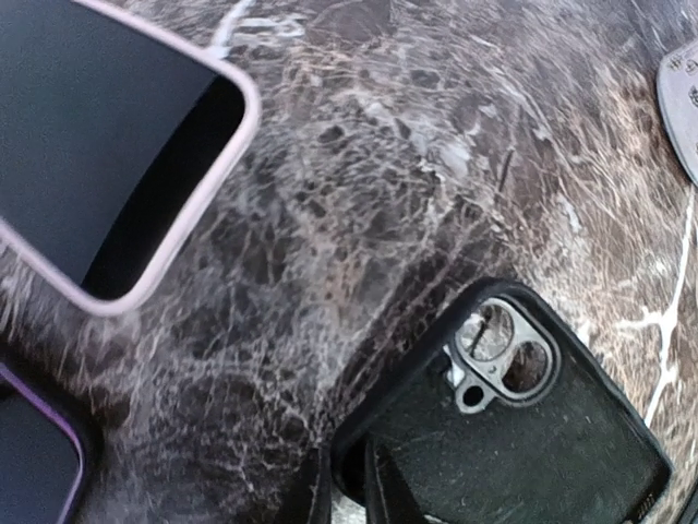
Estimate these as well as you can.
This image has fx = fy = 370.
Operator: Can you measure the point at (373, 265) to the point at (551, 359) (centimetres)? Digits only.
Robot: 7.0
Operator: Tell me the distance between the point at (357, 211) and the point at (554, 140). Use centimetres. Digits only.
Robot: 8.2
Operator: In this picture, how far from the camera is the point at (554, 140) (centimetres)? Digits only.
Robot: 11.9
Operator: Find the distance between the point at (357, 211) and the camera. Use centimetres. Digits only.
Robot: 10.5
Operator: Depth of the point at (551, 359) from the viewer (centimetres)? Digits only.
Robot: 11.0
